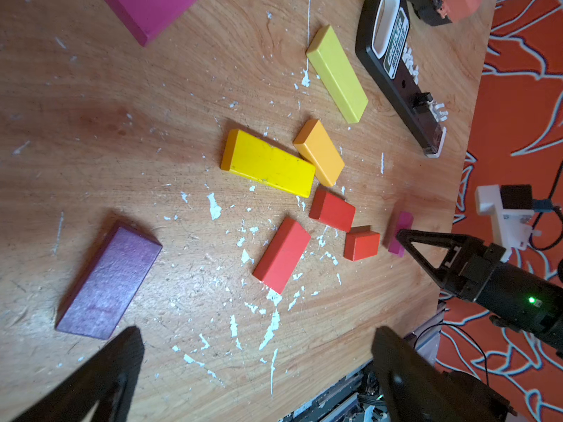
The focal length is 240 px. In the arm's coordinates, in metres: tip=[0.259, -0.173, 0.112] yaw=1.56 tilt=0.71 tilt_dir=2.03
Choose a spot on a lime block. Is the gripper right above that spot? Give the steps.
Lime block: pixel (337, 73)
Going straight down, the gripper lands at: (175, 260)
Gap right in the image ~ 0.154 m
Gap up in the image ~ 0.143 m
Image right, in the arm's axes = (cos(yaw), sin(yaw)) = (cos(1.56), sin(1.56)) = (0.011, 1.000)
Image up, in the arm's axes = (-sin(yaw), cos(yaw)) = (-1.000, 0.011)
Move = gap right * image right + gap up * image up = 0.154 * (0.011, 1.000) + 0.143 * (-1.000, 0.011) = (-0.141, 0.156) m
New position = tip + move = (0.259, -0.173) + (-0.141, 0.156) = (0.118, -0.017) m
Distance to move = sqrt((-0.141)**2 + 0.156**2) = 0.210 m
Lined up (within 0.02 m)? 0.210 >= 0.02, so no
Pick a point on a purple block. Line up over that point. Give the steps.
Purple block: pixel (109, 280)
Going straight down, the gripper lands at: (175, 260)
Gap right in the image ~ -0.042 m
Gap up in the image ~ 0.004 m
Image right, in the arm's axes = (cos(yaw), sin(yaw)) = (cos(1.56), sin(1.56)) = (0.011, 1.000)
Image up, in the arm's axes = (-sin(yaw), cos(yaw)) = (-1.000, 0.011)
Move = gap right * image right + gap up * image up = -0.042 * (0.011, 1.000) + 0.004 * (-1.000, 0.011) = (-0.004, -0.042) m
New position = tip + move = (0.259, -0.173) + (-0.004, -0.042) = (0.255, -0.215) m
Distance to move = sqrt((-0.004)**2 + (-0.042)**2) = 0.042 m
Lined up to begin with (within 0.02 m)? 0.042 >= 0.02, so no
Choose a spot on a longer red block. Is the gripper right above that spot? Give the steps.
Longer red block: pixel (281, 256)
Going straight down, the gripper lands at: (175, 260)
Gap right in the image ~ 0.090 m
Gap up in the image ~ -0.013 m
Image right, in the arm's axes = (cos(yaw), sin(yaw)) = (cos(1.56), sin(1.56)) = (0.011, 1.000)
Image up, in the arm's axes = (-sin(yaw), cos(yaw)) = (-1.000, 0.011)
Move = gap right * image right + gap up * image up = 0.090 * (0.011, 1.000) + (-0.013) * (-1.000, 0.011) = (0.014, 0.090) m
New position = tip + move = (0.259, -0.173) + (0.014, 0.090) = (0.273, -0.083) m
Distance to move = sqrt(0.014**2 + 0.090**2) = 0.091 m
Lined up (within 0.02 m)? 0.091 >= 0.02, so no
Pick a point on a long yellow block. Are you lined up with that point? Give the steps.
Long yellow block: pixel (266, 164)
Going straight down, the gripper lands at: (175, 260)
Gap right in the image ~ 0.070 m
Gap up in the image ~ 0.064 m
Image right, in the arm's axes = (cos(yaw), sin(yaw)) = (cos(1.56), sin(1.56)) = (0.011, 1.000)
Image up, in the arm's axes = (-sin(yaw), cos(yaw)) = (-1.000, 0.011)
Move = gap right * image right + gap up * image up = 0.070 * (0.011, 1.000) + 0.064 * (-1.000, 0.011) = (-0.063, 0.071) m
New position = tip + move = (0.259, -0.173) + (-0.063, 0.071) = (0.196, -0.102) m
Distance to move = sqrt((-0.063)**2 + 0.071**2) = 0.095 m
Lined up (within 0.02 m)? 0.095 >= 0.02, so no
